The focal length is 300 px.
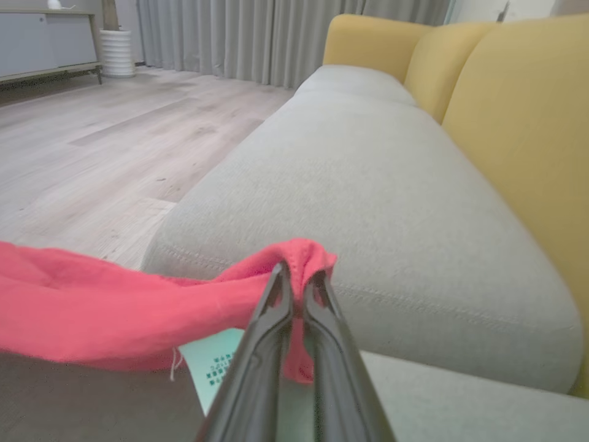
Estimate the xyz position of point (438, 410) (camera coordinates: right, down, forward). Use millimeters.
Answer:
(94, 123, 184)

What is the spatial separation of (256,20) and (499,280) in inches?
134.60

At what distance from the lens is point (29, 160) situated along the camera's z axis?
1227 mm

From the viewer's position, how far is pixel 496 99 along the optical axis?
30.15 inches

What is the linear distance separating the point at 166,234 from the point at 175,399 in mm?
234

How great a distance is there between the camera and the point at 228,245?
1.127 feet

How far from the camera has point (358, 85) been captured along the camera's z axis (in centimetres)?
143.7

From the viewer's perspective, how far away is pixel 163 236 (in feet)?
1.194

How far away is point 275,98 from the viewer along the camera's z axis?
2.717m

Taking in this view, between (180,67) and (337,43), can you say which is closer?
(337,43)

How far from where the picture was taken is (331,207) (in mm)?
404

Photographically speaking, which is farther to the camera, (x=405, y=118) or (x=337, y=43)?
(x=337, y=43)

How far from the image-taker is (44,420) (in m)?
0.146

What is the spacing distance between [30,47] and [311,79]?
1.767 m

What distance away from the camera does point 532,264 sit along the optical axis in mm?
372

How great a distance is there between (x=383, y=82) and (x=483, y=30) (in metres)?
0.586

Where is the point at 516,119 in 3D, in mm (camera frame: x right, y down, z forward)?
(475, -217, 649)

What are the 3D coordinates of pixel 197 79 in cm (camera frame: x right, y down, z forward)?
(-96.9, -140.6, 310.9)

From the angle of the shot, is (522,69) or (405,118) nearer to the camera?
(522,69)

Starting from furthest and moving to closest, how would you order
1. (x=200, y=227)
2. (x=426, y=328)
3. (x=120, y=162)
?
(x=120, y=162) → (x=200, y=227) → (x=426, y=328)

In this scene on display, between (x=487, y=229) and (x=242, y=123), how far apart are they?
1.774m

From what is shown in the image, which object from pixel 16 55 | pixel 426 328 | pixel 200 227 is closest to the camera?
pixel 426 328

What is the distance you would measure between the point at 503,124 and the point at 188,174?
1082 millimetres
